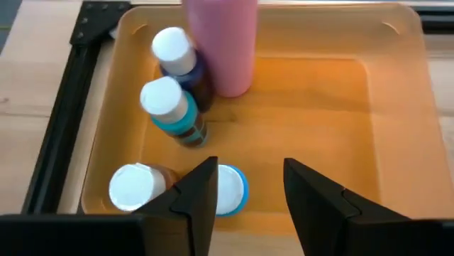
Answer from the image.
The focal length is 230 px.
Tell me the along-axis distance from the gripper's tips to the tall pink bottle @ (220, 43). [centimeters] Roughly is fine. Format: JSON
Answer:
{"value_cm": 7}
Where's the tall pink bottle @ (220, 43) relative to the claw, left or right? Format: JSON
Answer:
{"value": "left"}
